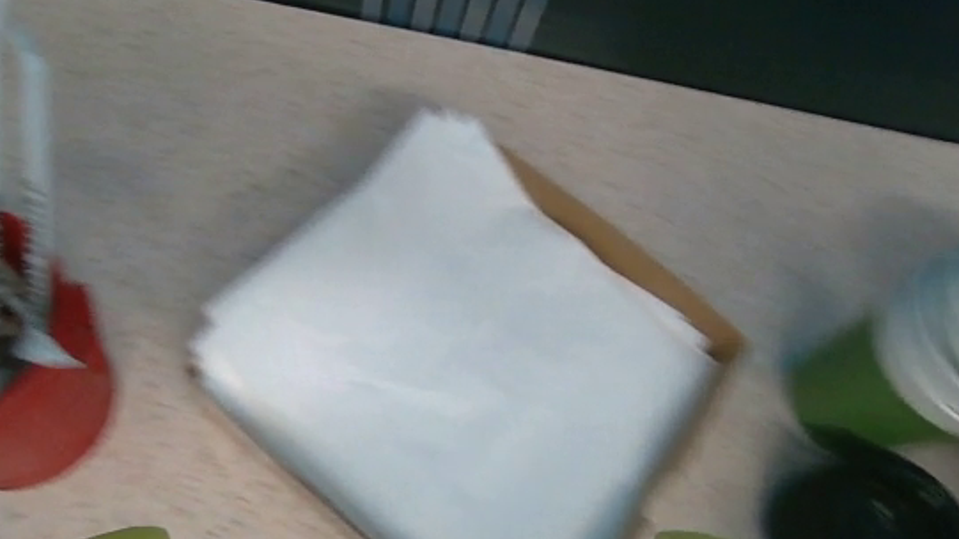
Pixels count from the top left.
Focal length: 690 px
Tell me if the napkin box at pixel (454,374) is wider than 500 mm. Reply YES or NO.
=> NO
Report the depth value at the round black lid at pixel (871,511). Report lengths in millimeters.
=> 360 mm
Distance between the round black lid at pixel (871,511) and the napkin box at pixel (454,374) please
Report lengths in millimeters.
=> 231 mm
